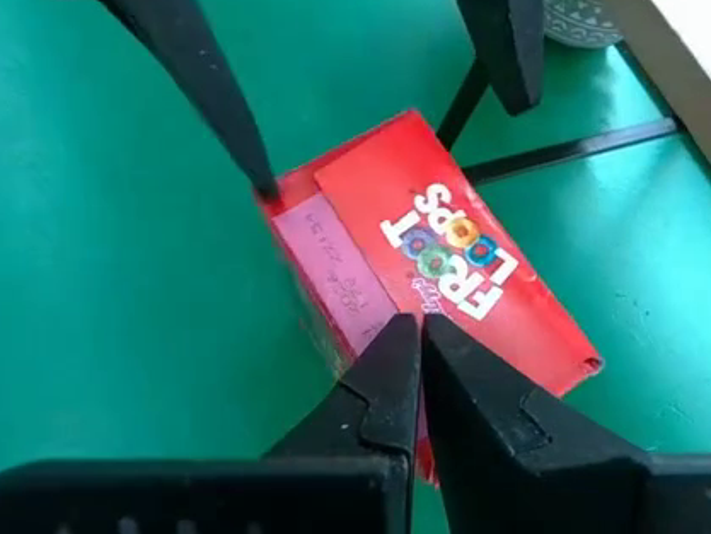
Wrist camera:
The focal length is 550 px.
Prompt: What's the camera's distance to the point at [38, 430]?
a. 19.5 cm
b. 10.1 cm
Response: a

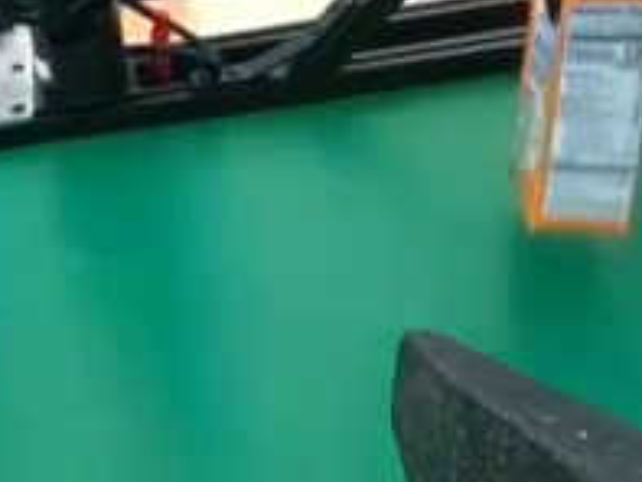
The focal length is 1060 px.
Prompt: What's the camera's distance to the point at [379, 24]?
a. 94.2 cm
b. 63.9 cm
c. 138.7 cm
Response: b

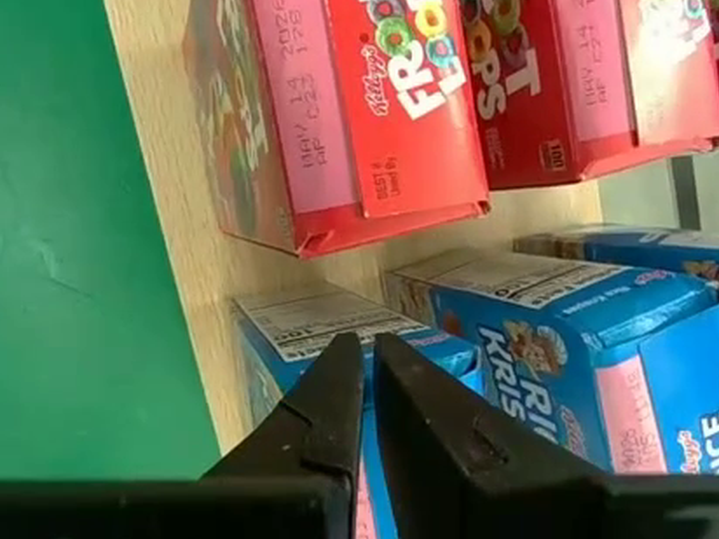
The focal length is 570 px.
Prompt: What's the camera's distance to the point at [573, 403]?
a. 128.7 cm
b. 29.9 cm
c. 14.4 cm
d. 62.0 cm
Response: c

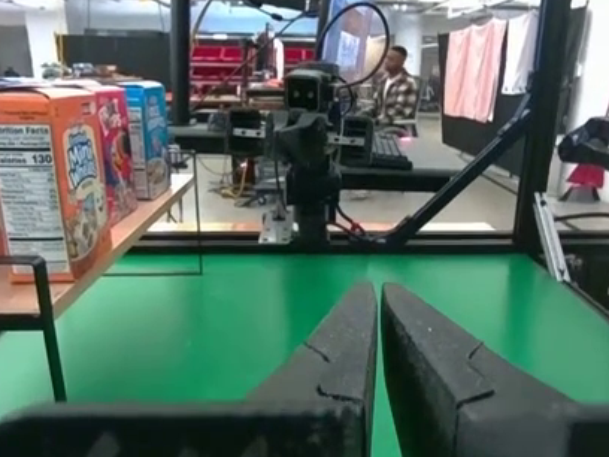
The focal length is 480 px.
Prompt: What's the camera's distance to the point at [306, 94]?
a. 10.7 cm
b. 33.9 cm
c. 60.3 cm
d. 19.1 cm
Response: c

